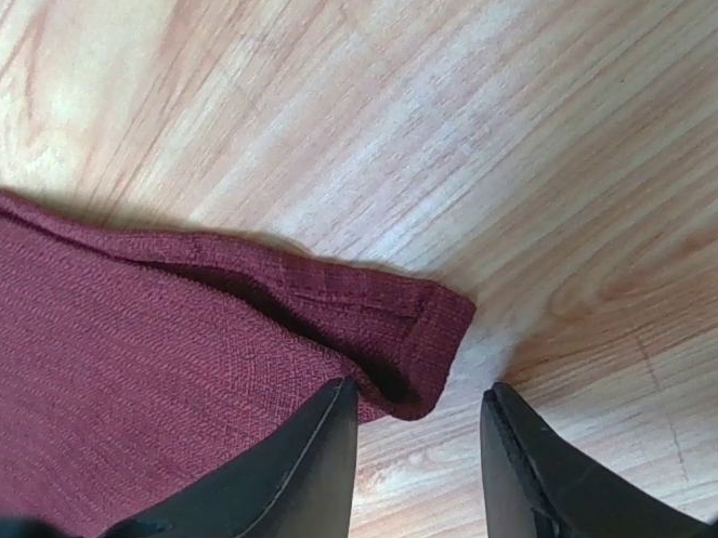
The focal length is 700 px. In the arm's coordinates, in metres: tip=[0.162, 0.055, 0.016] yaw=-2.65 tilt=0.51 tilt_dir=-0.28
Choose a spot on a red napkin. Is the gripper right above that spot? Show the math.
Red napkin: pixel (7, 359)
Spot straight below the gripper: (416, 395)
Error right in the picture ≈ -0.144 m
Error up in the picture ≈ -0.031 m (measured parallel to the ground, though from here the point appears above the landing spot)
Picture right, in the arm's axes = (cos(yaw), sin(yaw)) = (cos(-2.65), sin(-2.65)) = (-0.882, -0.472)
Picture up, in the arm's axes = (-sin(yaw), cos(yaw)) = (0.472, -0.882)
Move = error right × picture right + error up × picture up = -0.144 × (-0.882, -0.472) + (-0.031) × (0.472, -0.882) = (0.112, 0.095) m
Target = tip + move = (0.162, 0.055) + (0.112, 0.095) = (0.274, 0.150) m
Distance to move = √(0.112² + 0.095²) = 0.147 m
Lined up (within 0.02 m)? 0.147 ≥ 0.02, so no
